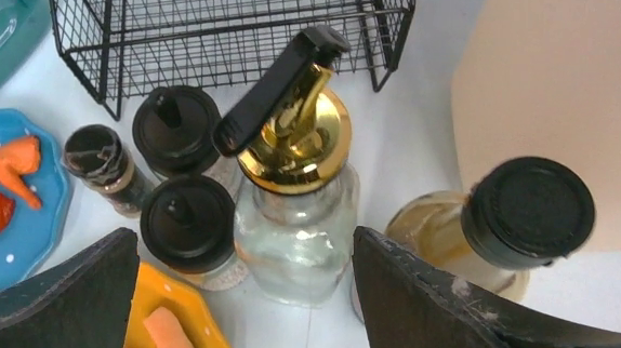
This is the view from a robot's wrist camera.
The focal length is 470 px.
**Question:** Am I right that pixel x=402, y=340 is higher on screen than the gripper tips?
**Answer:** no

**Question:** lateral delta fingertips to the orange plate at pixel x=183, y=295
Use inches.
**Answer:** 1.9 inches left

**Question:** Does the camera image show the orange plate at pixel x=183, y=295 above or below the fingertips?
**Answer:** below

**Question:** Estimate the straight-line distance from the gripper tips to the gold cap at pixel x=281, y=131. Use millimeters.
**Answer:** 44 millimeters

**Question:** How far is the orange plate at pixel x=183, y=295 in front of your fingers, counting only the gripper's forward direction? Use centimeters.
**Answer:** 8.4 centimeters

